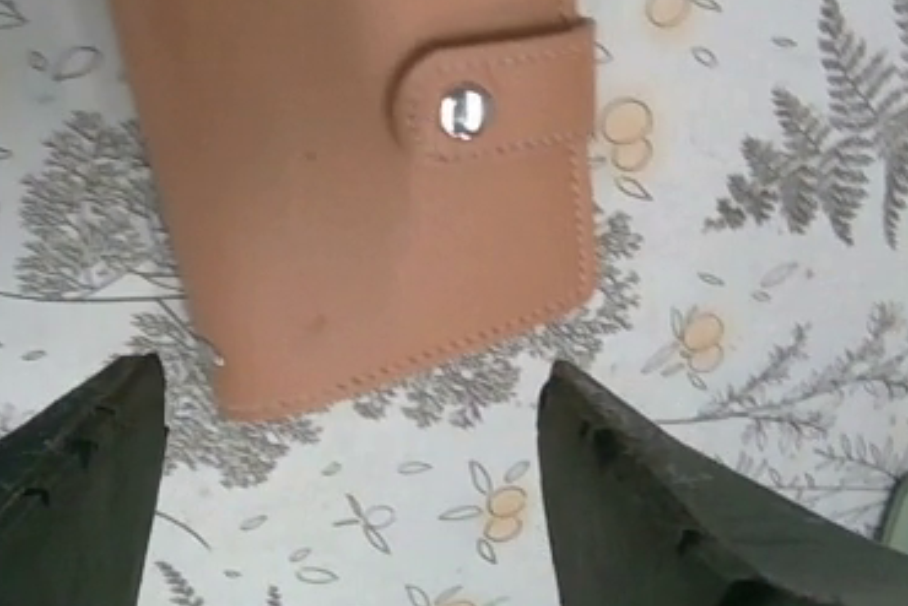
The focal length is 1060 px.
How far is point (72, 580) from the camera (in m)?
0.101
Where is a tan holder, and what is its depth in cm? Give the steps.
Position in the image: (334, 148)
Endpoints: (147, 151), (594, 50)
Apparent span = √((594 − 147)² + (151 − 50)²) = 458 px
Actual span ≈ 8.0 cm
Distance = focal length × actual span / apparent span = 1060 × 8.0 / 458 = 18.5 cm
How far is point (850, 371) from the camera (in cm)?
26.3
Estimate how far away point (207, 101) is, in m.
0.174
